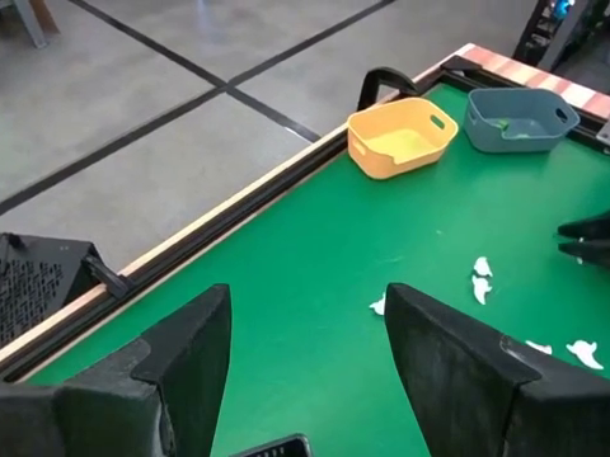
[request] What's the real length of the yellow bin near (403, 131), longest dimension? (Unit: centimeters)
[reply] It comes to about 17.5cm.
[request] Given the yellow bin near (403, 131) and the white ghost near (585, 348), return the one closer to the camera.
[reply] Should be the white ghost.
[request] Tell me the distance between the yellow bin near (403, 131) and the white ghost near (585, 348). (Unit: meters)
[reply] 0.406m or so.
